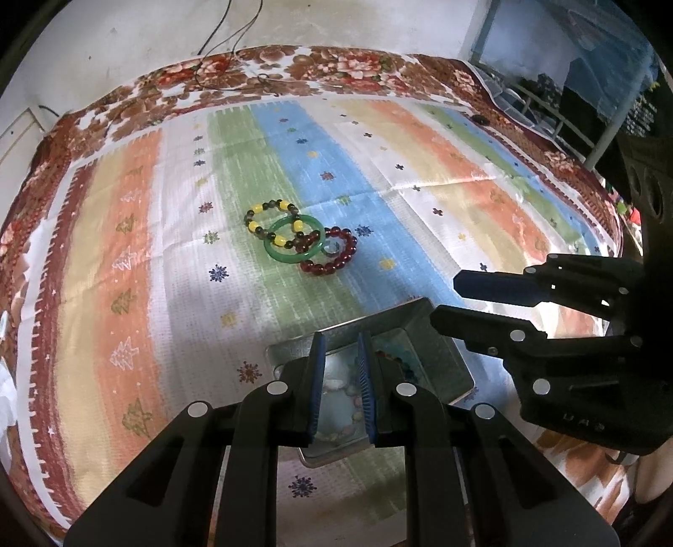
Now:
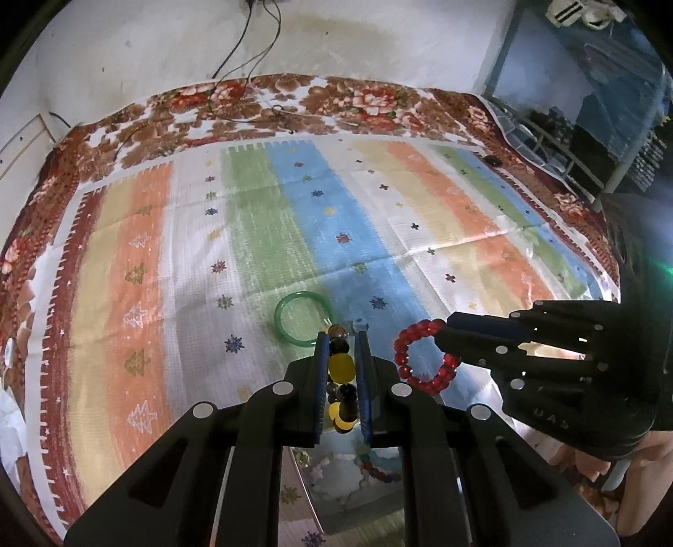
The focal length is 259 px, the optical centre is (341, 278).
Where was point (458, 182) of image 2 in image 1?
[443, 134]
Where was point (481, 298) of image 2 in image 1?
[470, 231]
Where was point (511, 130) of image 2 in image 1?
[498, 93]
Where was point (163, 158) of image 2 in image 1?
[153, 127]
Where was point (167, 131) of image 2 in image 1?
[155, 105]
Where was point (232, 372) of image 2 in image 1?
[216, 300]
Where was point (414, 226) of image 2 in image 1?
[399, 166]
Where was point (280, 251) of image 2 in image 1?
[265, 189]
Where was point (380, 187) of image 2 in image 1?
[364, 135]
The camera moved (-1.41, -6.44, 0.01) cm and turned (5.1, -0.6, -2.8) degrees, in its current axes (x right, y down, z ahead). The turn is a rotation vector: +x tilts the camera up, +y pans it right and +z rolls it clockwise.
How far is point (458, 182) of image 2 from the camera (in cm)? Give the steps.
In image 1: (443, 134)
Lens distortion: too large to triangulate
Depth by eye ~ 60.0 cm
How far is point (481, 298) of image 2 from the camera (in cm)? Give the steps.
In image 1: (470, 231)
Lens distortion: too large to triangulate
Depth by eye ~ 37.4 cm
